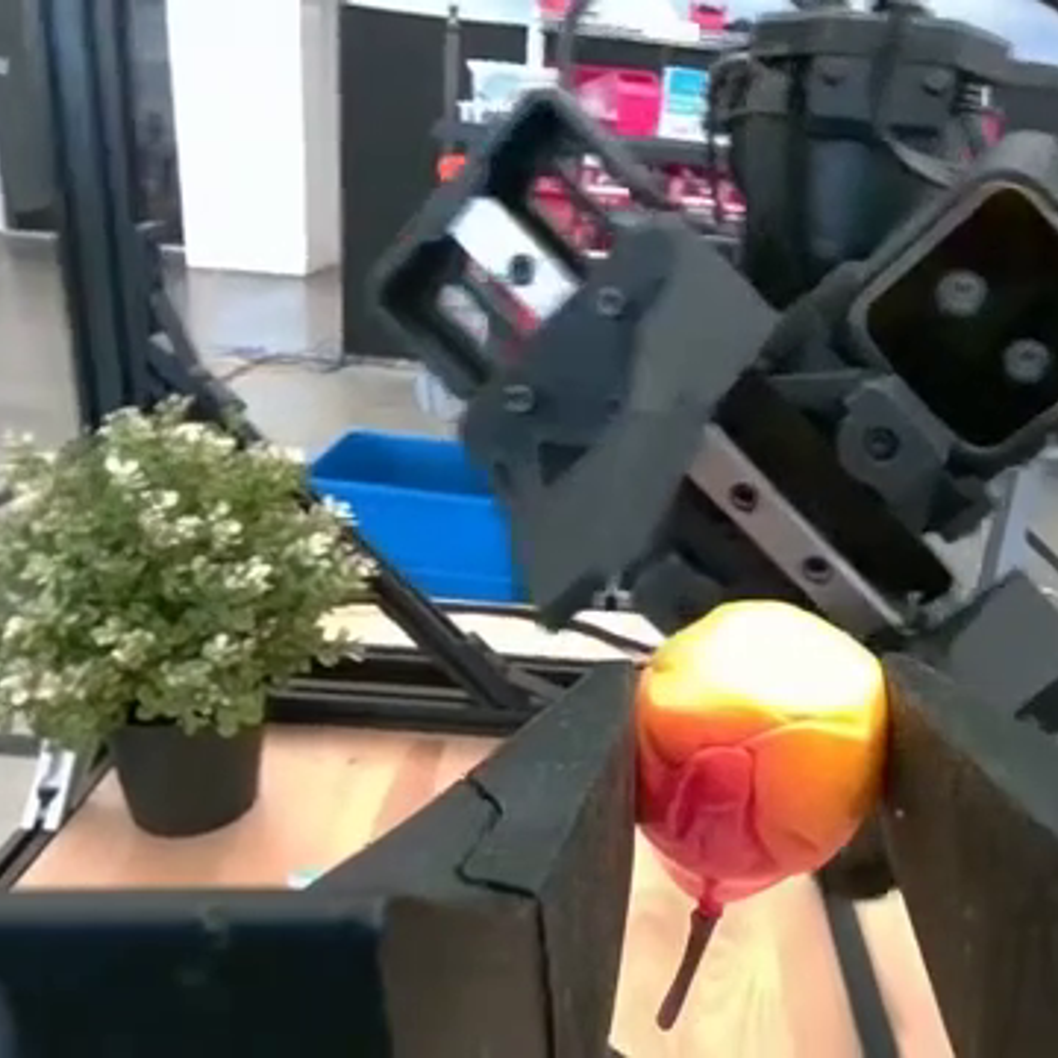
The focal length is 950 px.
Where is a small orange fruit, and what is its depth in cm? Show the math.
Location: (759, 733)
Opposite edges: (684, 627), (831, 858)
Span in pixels = √((831 - 684)² + (858 - 627)²) = 274 px
Physical span ≈ 2.8 cm
Depth = focal length · physical span / span in pixels = 950 · 2.8 / 274 = 9.7 cm
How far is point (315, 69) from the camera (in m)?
4.48
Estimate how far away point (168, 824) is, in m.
0.49
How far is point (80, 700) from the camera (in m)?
0.39
